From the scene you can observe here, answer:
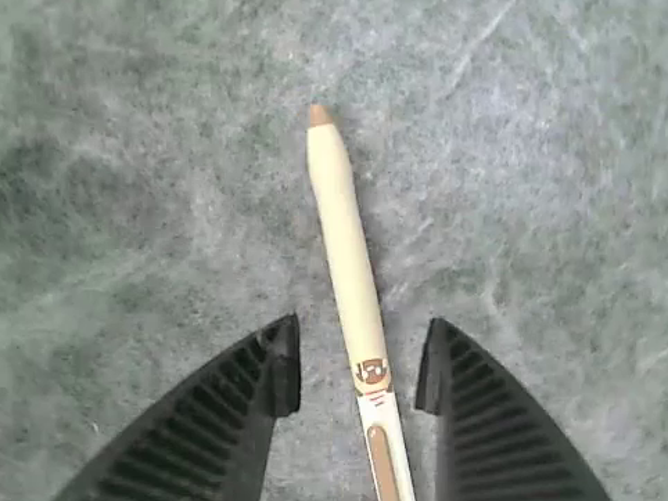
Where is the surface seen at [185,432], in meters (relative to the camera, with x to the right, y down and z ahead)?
(-0.023, 0.028, 0.099)

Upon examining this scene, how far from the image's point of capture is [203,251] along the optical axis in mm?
173

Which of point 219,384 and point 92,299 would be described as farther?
point 92,299

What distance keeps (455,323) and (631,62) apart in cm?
8.4

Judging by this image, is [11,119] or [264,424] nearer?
[264,424]

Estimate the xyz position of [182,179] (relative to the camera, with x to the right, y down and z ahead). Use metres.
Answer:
(-0.041, -0.019, 0.170)

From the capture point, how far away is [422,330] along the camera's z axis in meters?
0.176

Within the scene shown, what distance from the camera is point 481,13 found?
162 mm

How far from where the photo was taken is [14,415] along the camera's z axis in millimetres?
182

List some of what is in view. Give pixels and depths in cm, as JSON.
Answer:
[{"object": "table", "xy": [593, 114], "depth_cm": 16.6}, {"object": "cream pen", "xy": [337, 212], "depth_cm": 16.3}]

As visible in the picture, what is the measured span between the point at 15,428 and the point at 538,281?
15.3 cm

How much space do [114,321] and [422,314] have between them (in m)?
0.086

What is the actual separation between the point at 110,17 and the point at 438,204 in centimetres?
9.9

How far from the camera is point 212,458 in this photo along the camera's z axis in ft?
0.311

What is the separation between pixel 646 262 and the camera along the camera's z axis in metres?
0.172

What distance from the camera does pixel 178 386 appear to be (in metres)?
0.109

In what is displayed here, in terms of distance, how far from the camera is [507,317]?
0.175m
